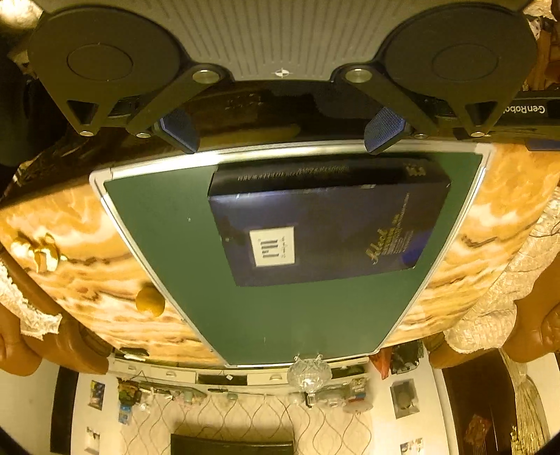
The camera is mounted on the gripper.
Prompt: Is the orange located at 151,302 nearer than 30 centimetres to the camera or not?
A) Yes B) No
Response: B

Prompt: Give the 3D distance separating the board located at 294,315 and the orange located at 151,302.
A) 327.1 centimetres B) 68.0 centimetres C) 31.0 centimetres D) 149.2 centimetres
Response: C

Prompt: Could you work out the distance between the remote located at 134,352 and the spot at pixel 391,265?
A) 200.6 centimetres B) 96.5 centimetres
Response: B

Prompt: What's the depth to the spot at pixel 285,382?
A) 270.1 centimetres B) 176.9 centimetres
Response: B

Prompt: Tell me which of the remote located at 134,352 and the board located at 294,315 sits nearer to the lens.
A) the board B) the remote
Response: A

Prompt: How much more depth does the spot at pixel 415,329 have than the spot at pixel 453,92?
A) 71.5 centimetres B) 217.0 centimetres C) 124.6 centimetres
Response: A

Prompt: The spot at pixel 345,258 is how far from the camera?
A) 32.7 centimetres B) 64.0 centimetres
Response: A

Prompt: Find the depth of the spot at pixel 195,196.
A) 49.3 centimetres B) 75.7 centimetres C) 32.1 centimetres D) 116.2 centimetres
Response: C

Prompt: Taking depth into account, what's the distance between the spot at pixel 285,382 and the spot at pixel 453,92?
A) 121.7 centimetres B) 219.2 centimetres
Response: B

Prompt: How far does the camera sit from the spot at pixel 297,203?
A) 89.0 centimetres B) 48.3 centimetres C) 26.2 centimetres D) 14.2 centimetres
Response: C

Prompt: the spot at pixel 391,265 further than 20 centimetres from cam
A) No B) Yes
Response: B

